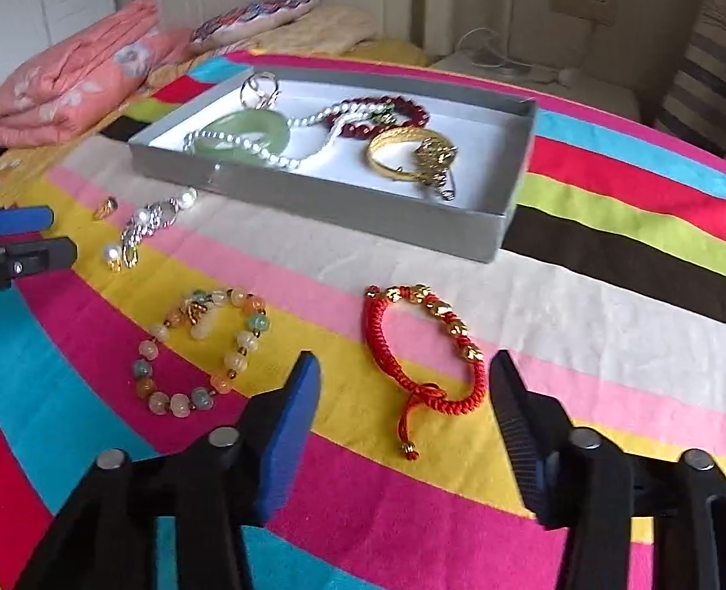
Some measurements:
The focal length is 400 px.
far object the surface at [401, 283] vs the surface at [229, 106]: The surface at [229, 106].
point-to-point distance the surface at [401, 283]–the surface at [216, 386]: 9.9 cm.
viewer distance to the surface at [216, 386]: 15.7 cm.
point-to-point distance the surface at [226, 29]–the surface at [229, 106]: 70.5 cm.
